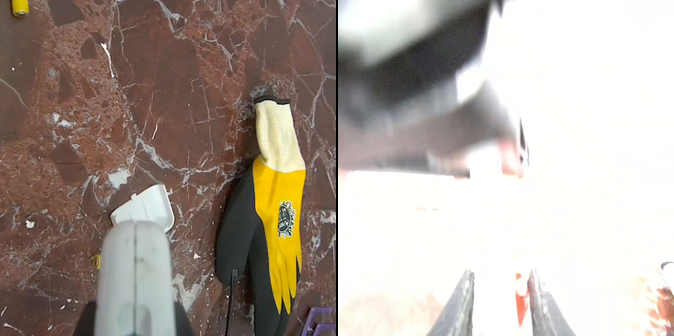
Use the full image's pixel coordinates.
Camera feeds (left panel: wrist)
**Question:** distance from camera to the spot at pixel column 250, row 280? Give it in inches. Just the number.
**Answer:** 15.7

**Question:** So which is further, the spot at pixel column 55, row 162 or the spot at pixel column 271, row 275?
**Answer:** spot at pixel column 271, row 275

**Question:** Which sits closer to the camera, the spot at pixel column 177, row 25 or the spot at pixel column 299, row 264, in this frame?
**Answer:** spot at pixel column 177, row 25

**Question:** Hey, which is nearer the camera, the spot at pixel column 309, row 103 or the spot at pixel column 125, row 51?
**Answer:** spot at pixel column 125, row 51

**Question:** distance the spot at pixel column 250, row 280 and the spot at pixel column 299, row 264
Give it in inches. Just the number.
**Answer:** 2.6

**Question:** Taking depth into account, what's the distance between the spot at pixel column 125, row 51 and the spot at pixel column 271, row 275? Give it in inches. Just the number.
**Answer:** 10.2

